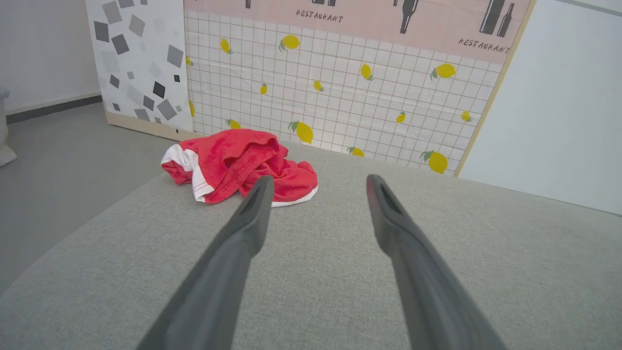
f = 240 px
what depth is the garment at <237, 165> at Somewhere near 34.0 centimeters.
Which is nearest the camera out of the spot at pixel <353, 326> and the spot at pixel <465, 262>? The nearer one is the spot at pixel <353, 326>.
Check: the spot at pixel <383, 74> nearer than 200 centimeters to camera? yes
